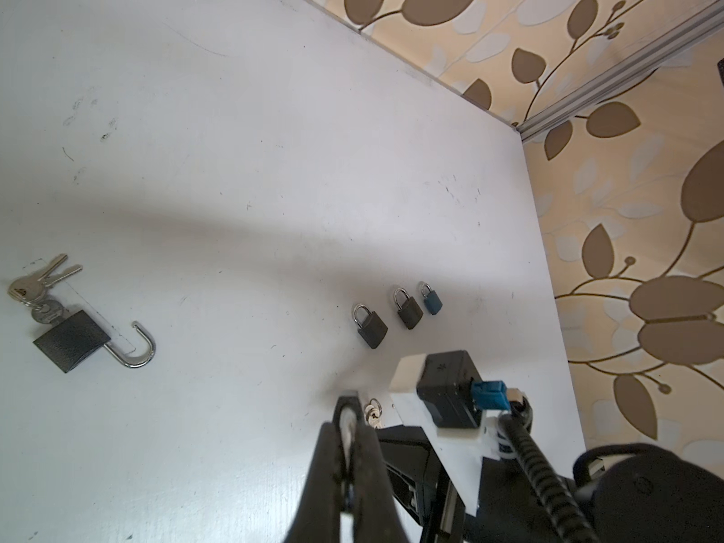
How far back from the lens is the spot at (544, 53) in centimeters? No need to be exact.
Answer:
Roughly 61 centimeters
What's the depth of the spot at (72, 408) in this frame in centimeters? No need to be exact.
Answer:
Roughly 21 centimeters
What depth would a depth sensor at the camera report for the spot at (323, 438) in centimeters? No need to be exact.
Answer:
Roughly 9 centimeters
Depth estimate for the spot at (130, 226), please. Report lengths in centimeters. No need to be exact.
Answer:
Roughly 25 centimeters
